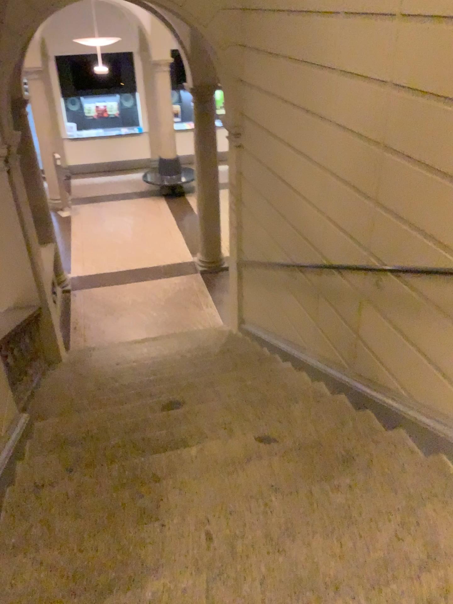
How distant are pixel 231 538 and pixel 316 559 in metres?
0.36

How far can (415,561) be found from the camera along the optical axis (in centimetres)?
178

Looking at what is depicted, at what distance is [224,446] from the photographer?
2.94m

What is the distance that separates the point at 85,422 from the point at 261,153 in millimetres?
2732

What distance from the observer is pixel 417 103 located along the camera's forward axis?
90.7 inches

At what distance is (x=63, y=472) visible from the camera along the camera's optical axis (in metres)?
2.86

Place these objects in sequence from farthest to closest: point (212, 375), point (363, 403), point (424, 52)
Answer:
1. point (212, 375)
2. point (363, 403)
3. point (424, 52)

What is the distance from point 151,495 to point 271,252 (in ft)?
8.94

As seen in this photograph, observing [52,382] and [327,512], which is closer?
[327,512]

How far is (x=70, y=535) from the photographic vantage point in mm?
2240

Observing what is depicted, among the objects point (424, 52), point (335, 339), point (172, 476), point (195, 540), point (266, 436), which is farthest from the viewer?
point (335, 339)

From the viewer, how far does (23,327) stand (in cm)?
470

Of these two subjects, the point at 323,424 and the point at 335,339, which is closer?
the point at 323,424

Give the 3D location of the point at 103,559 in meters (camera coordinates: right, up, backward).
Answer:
(-0.49, -1.06, -2.03)

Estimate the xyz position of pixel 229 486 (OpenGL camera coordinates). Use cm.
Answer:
(2, -93, -247)

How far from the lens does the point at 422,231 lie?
243 cm

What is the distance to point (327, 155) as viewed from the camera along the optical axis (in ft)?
10.7

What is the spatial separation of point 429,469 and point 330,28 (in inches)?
98.6

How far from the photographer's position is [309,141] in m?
3.51

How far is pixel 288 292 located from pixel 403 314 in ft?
5.80

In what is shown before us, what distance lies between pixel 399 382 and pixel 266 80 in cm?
267

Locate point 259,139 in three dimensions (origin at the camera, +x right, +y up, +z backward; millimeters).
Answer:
(308, 1413, -4566)

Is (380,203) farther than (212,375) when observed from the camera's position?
No
